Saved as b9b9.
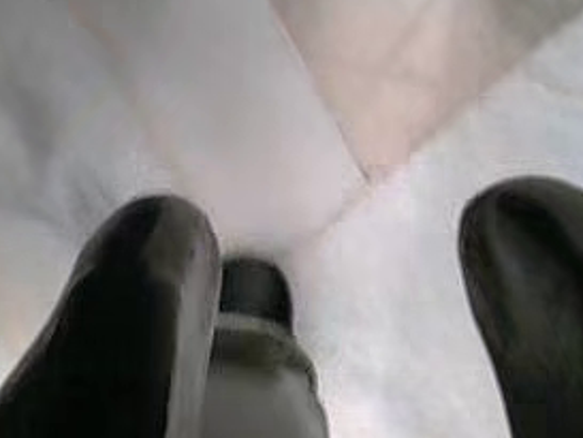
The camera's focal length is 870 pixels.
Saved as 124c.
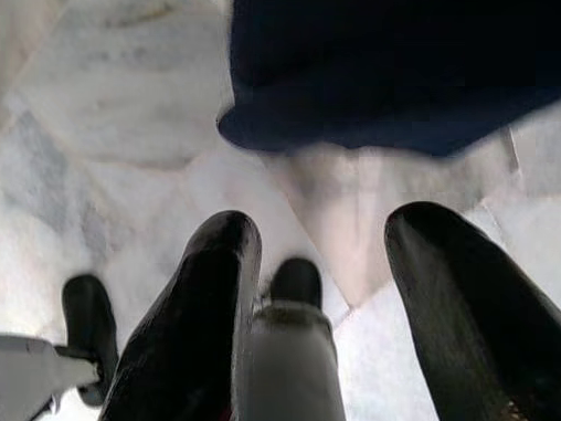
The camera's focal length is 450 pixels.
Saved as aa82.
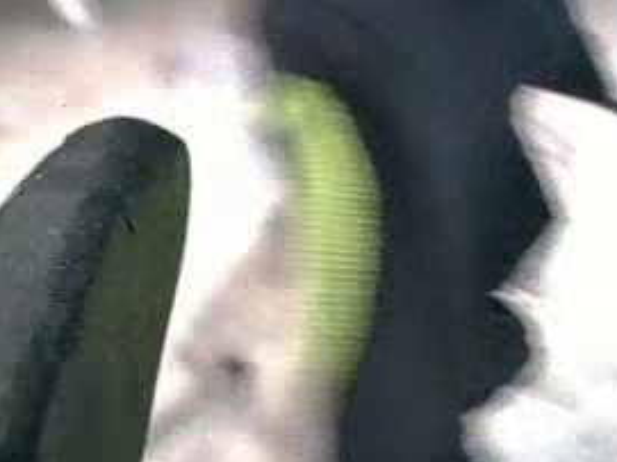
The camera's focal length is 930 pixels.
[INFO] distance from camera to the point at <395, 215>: 11.0cm
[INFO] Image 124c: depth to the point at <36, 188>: 65.7cm
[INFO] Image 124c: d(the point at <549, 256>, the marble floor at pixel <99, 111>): 66.8cm
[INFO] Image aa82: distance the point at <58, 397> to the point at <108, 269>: 1.2cm
